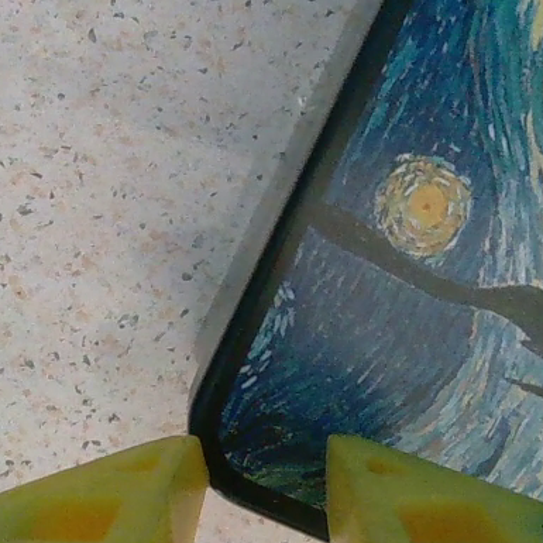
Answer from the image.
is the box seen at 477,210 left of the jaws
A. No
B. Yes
A. No
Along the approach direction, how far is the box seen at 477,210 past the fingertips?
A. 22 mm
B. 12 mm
A. 22 mm
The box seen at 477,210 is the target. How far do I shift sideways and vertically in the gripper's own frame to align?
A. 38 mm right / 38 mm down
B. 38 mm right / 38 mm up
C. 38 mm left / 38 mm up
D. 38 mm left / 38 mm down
B. 38 mm right / 38 mm up
